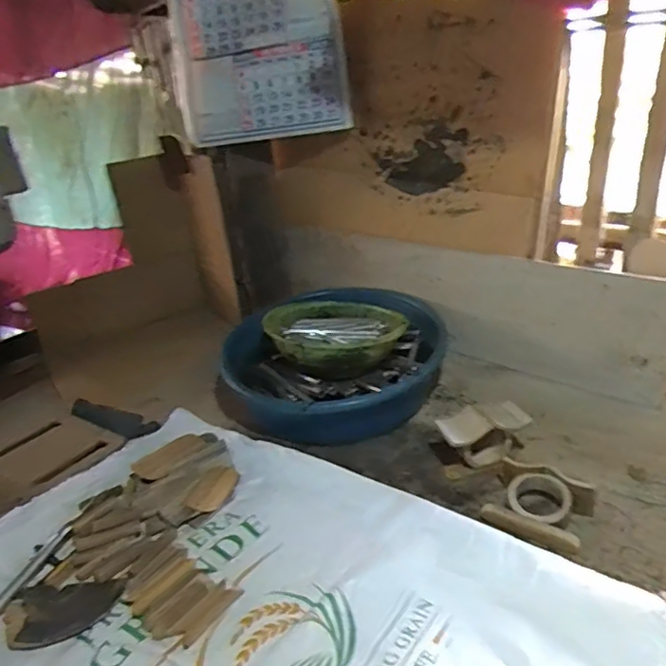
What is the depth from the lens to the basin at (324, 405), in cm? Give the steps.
Opposite edges: (220, 363), (443, 363)
Actual span across the view ≈ 35.0 cm
Span in pixels = 443 − 220 = 223 px
Focal length ≈ 580 px
Distance from the camera = focal length × actual span / span in pixels = 580 × 35.0 / 223 = 91.0 cm
